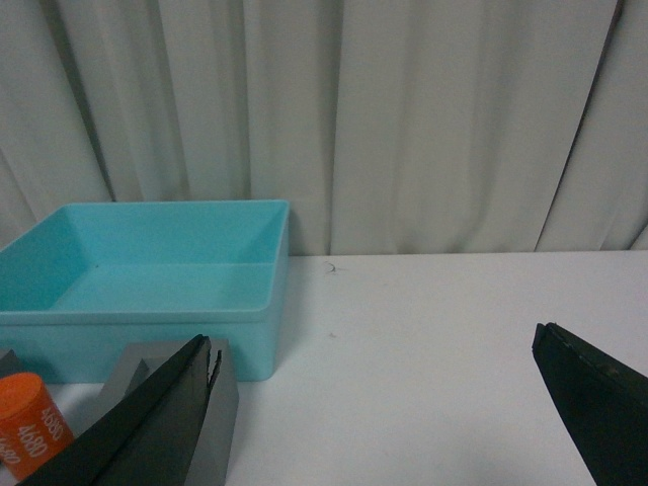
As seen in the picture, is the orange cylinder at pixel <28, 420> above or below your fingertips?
below
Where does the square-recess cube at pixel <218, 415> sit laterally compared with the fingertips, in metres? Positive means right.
-0.092
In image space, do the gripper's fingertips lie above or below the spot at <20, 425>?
above
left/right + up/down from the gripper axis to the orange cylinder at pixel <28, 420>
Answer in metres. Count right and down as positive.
[-0.231, 0.194]
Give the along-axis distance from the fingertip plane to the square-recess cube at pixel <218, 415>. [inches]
5.1
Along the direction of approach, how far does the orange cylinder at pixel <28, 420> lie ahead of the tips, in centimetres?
11.9
